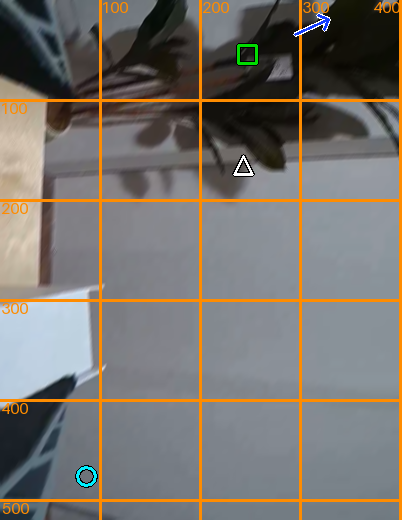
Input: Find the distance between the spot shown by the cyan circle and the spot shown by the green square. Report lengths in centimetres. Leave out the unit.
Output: 151
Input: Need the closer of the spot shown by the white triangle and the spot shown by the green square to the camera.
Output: spot shown by the green square
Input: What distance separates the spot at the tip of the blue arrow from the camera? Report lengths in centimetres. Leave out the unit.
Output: 103
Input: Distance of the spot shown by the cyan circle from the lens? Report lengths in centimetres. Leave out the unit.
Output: 143
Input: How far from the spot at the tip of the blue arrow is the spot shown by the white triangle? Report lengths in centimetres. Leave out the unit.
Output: 60
